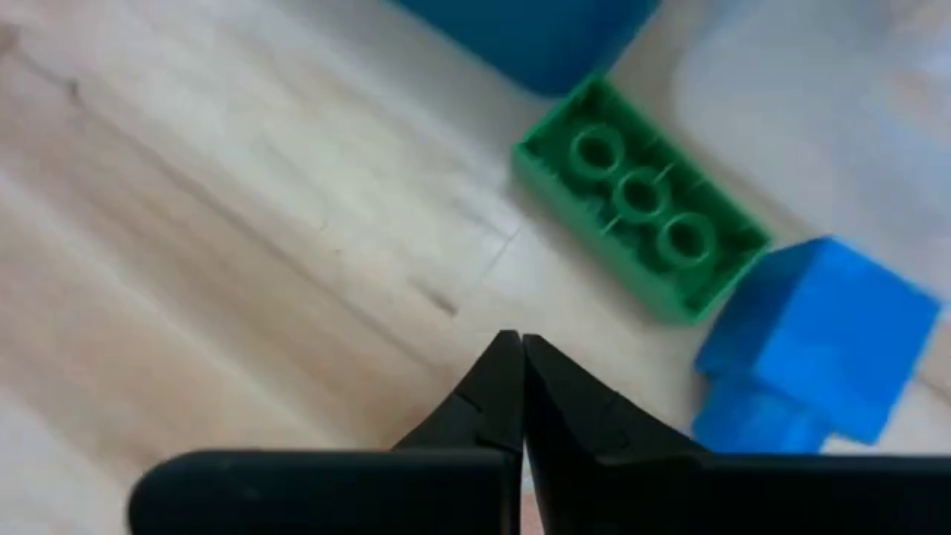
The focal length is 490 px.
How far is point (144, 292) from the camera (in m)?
0.142
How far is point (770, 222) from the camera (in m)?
0.146
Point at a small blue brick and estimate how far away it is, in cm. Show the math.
Pixel: (823, 324)
Edges: (788, 398), (861, 255)
Apparent span = √((861 − 788)² + (398 − 255)²) = 161 px
Actual span ≈ 3.8 cm
Distance = focal length × actual span ÷ apparent span = 490 × 3.8 ÷ 161 = 11.6 cm
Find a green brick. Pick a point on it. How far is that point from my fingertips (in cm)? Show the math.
Where the fingertips would meet: pixel (522, 352), depth ≈ 10.9 cm
Green brick: pixel (675, 238), depth ≈ 12.6 cm
Ahead = object depth − fingertip depth = 12.6 − 10.9 = 1.7 cm
Right of the fingertips ≈ 4.2 cm
Down from the fingertips ≈ -2.7 cm
Distance = √(ahead² + right² + down²) = √(1.7² + 4.2² + (-2.7)²) = 5.3 cm
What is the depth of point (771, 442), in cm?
10.9
